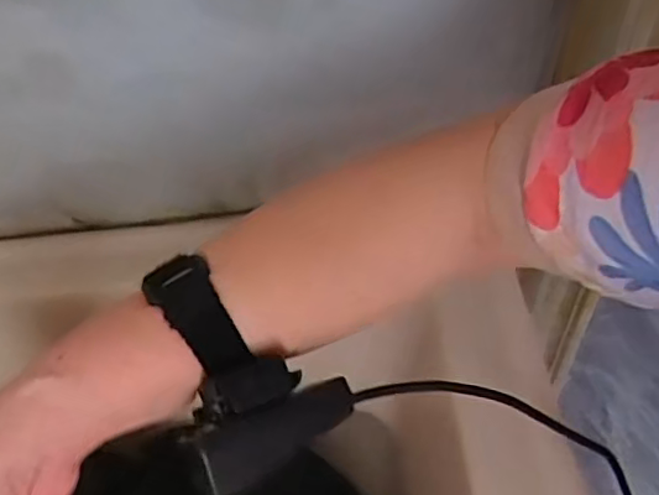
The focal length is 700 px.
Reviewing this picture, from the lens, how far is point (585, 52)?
16.90 inches

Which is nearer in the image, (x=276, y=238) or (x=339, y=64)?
(x=276, y=238)

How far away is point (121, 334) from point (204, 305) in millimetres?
35

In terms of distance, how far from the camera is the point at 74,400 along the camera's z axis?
0.266 metres

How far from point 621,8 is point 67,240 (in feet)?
1.293

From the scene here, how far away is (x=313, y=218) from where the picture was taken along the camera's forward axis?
0.907 feet

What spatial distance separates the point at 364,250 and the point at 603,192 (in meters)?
0.089

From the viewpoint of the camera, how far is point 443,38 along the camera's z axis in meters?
0.429

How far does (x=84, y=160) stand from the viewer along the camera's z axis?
0.471 metres

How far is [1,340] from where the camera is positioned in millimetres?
494

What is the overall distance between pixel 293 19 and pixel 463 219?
0.601 feet

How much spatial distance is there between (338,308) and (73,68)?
0.241m

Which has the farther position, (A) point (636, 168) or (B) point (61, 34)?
(B) point (61, 34)

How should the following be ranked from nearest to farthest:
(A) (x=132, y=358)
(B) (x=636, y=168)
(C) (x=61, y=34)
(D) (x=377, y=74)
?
(B) (x=636, y=168)
(A) (x=132, y=358)
(C) (x=61, y=34)
(D) (x=377, y=74)

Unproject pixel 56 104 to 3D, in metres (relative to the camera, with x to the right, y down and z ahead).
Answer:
(-0.174, -0.090, 0.434)

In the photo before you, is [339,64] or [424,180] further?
[339,64]

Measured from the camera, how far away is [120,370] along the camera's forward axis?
0.272 meters

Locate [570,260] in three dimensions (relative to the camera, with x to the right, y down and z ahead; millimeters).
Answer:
(89, 5, 271)

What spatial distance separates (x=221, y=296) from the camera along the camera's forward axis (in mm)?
285

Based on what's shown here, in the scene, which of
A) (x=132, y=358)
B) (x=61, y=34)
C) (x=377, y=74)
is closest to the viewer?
(x=132, y=358)

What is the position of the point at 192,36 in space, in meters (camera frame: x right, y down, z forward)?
(-0.081, -0.122, 0.408)

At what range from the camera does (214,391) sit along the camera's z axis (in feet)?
0.886

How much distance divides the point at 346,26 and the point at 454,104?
90 millimetres
